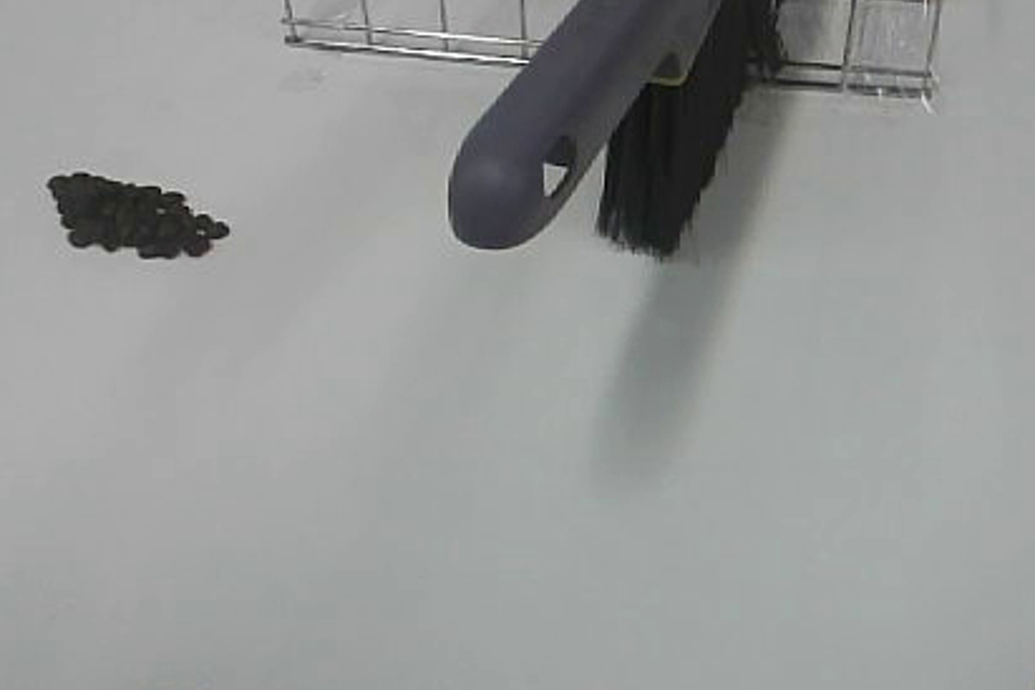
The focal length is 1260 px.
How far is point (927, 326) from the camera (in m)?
0.490
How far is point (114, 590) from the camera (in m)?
0.411
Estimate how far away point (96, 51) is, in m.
0.595
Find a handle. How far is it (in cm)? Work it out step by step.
Location: (638, 26)
Edge pixels: (559, 23), (639, 89)
Size in the image = √((639 − 559)² + (89 − 23)²) = 104 px
Real size ≈ 3.1 cm
Depth = focal length × real size / size in the image = 1260 × 3.1 / 104 = 37.6 cm
